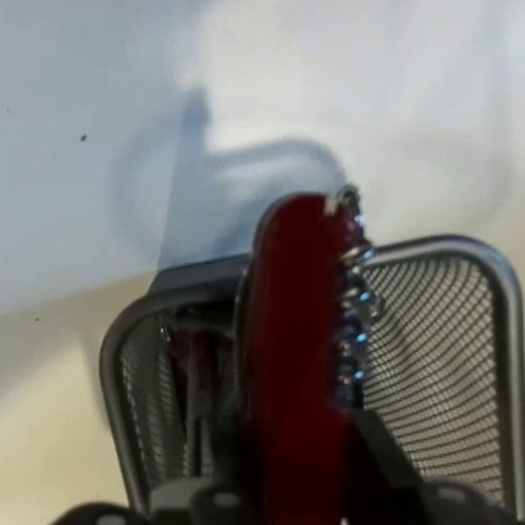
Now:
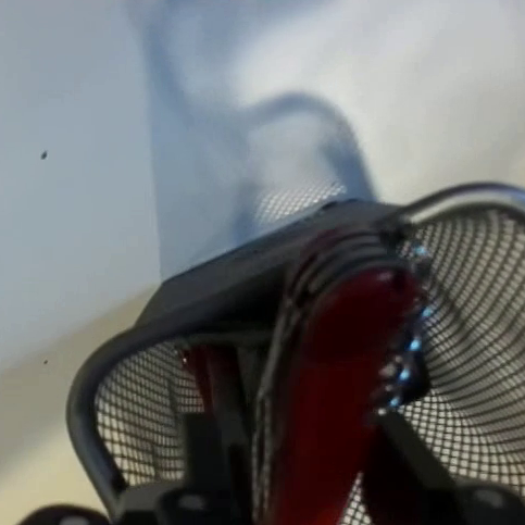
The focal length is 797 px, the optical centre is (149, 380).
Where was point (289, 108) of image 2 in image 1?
[295, 150]
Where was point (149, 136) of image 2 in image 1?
[175, 143]
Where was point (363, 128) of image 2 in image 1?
[357, 180]
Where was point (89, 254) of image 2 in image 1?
[98, 233]
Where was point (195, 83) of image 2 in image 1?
[224, 107]
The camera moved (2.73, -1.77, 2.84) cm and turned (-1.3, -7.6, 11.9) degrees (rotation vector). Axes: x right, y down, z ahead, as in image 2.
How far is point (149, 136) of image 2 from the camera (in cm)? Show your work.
Same point in image 1: (175, 143)
Lens distortion: small
Corrected for the turn = (175, 143) rotated by (1.3, 7.6, -11.9) degrees = (229, 110)
Parallax in x = 229 - 149 = 80 px
Pixels from centre = 229 - 149 = 80 px
Depth = (focal length · move right - pixels from centre · move ahead) / parallax = (797 · 2.73 - 80 · 2.84) / 80 = (2175.81 - 227.2) / 80 = 1948.61 / 80 = 24.4 cm
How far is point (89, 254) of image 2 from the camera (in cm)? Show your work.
Same point in image 1: (98, 233)
Lens distortion: small
Corrected for the turn = (98, 233) rotated by (1.3, 7.6, -11.9) degrees = (172, 217)
Parallax in x = 172 - 89 = 83 px
Pixels from centre = 172 - 149 = 23 px
Depth = (focal length · move right - pixels from centre · move ahead) / parallax = (797 · 2.73 - 23 · 2.84) / 83 = (2175.81 - 65.32) / 83 = 2110.49 / 83 = 25.4 cm
